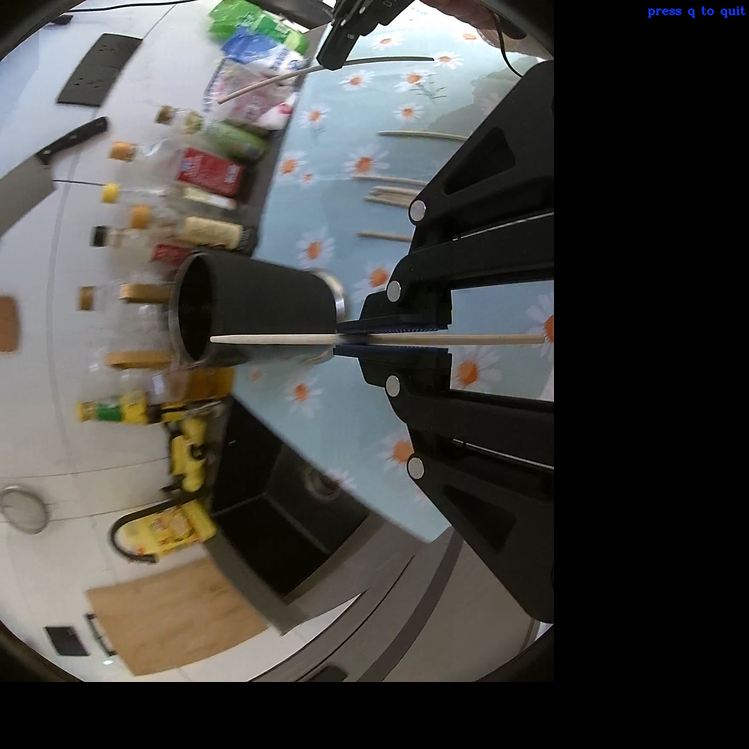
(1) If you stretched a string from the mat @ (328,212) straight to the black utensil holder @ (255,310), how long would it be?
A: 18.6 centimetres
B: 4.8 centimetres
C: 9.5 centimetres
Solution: A
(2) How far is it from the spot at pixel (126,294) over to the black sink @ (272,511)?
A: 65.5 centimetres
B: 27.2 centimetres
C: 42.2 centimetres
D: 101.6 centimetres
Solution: A
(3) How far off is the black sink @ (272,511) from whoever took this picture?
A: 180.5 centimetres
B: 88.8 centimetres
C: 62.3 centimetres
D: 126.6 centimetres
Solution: C
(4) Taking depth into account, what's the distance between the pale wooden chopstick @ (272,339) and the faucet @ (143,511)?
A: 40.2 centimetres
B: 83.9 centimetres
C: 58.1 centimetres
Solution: C
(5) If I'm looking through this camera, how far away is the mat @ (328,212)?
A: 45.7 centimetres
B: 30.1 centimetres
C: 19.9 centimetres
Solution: B
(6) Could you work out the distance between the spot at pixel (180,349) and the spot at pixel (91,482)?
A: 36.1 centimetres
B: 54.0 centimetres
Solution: B
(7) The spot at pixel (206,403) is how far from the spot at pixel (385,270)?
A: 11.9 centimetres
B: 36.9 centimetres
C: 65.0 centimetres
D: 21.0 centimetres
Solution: B
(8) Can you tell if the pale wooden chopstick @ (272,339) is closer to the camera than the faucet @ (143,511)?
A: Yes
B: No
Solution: A
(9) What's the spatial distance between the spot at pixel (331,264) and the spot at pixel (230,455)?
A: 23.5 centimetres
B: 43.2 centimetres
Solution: B
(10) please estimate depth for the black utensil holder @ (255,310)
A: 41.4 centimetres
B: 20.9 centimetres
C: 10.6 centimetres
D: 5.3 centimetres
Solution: B
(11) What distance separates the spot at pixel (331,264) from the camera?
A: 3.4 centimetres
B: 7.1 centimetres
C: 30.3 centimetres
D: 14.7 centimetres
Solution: C
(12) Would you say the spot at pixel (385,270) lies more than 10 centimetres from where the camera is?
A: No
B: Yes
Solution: B
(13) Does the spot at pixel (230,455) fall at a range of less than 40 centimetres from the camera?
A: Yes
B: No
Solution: B
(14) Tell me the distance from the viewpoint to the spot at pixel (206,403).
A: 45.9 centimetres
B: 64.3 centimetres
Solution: A
